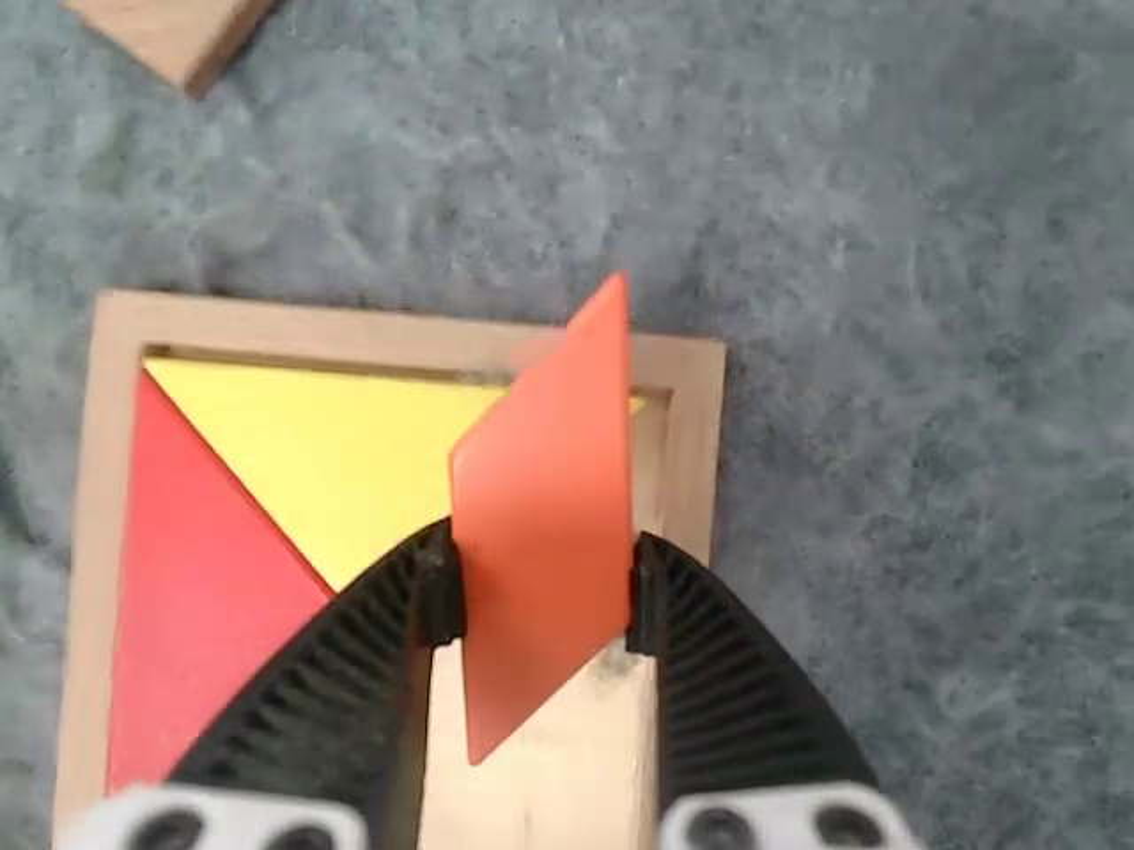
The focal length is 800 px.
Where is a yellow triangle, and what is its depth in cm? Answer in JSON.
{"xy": [339, 445], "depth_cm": 15.7}
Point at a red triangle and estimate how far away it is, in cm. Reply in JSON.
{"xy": [197, 587], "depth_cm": 15.7}
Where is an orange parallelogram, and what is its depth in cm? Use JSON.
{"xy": [551, 480], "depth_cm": 11.8}
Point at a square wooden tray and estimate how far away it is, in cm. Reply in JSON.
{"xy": [410, 324], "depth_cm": 16.1}
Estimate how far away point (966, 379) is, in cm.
16.4
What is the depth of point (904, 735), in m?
0.16
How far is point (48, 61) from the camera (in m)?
0.17
